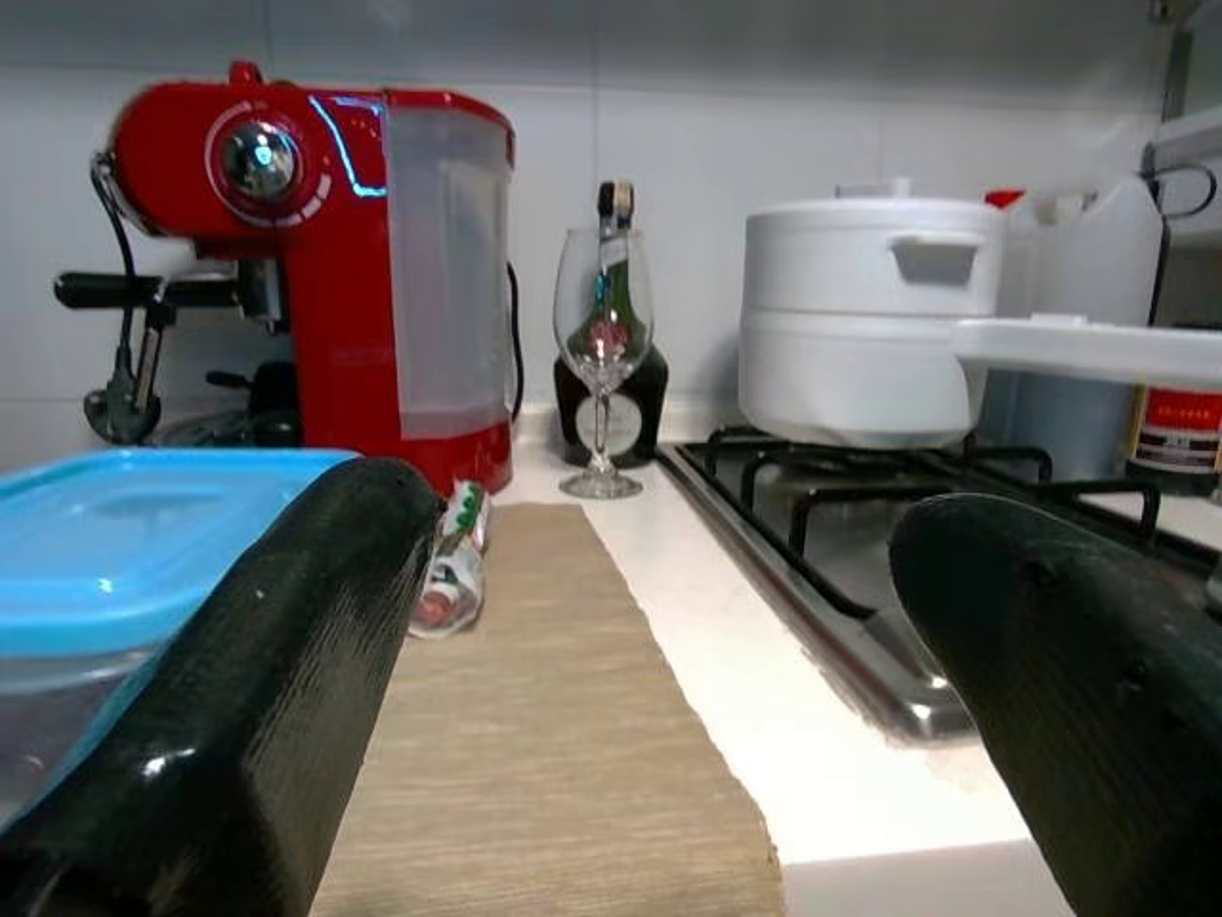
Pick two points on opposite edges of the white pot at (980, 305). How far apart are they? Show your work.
Real span ≈ 13.7 cm
Edge pixels: (980, 205), (980, 405)
Span in the image = 405 - 205 = 200 px
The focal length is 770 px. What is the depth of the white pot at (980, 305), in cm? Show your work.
Distance from the camera = focal length × real span / span in the image = 770 × 13.7 / 200 = 52.7 cm
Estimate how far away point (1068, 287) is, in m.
0.611
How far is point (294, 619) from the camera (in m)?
0.064
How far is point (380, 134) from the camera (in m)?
0.469
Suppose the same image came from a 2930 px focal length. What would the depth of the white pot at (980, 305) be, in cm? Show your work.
Distance from the camera = focal length × real span / span in the image = 2930 × 13.7 / 200 = 200.7 cm
